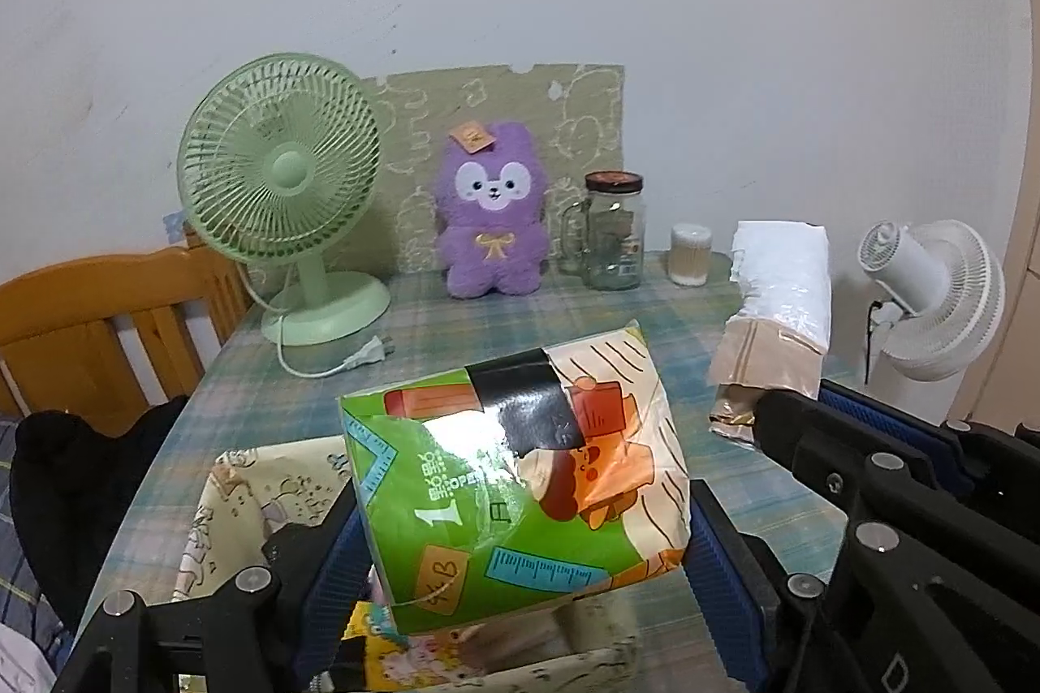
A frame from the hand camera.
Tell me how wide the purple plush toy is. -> about 12.7 cm
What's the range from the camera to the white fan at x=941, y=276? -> about 59.2 cm
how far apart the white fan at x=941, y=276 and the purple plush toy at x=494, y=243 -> about 70.7 cm
